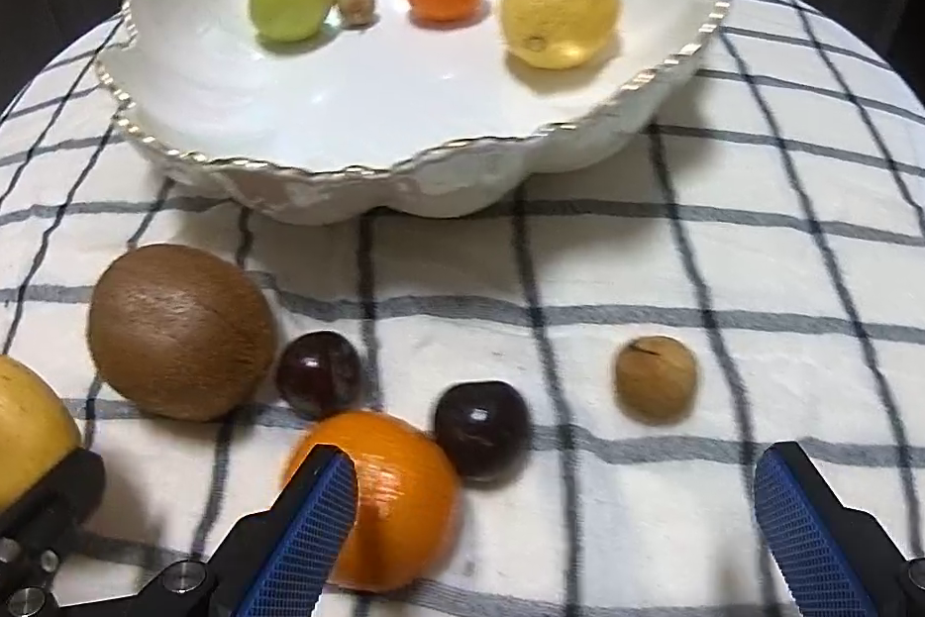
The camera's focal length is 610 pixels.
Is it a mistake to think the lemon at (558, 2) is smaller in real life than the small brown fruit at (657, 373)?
yes
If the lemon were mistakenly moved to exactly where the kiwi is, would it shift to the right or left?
left
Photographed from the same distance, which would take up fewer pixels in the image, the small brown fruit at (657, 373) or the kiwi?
the small brown fruit
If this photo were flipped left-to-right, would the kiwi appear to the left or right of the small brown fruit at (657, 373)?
right
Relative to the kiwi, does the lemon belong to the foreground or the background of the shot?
the background
